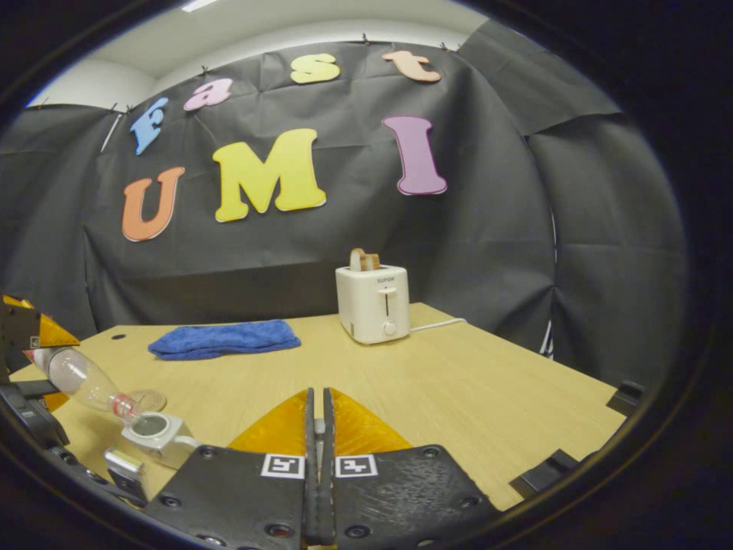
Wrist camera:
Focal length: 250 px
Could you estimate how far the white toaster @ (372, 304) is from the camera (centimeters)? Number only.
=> 51
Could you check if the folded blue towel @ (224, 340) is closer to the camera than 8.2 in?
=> no
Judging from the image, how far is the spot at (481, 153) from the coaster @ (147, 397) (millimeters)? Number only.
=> 1123
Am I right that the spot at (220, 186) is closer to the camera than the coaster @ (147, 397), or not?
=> no
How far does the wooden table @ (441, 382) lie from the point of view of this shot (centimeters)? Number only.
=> 34
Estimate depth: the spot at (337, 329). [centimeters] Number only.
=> 64
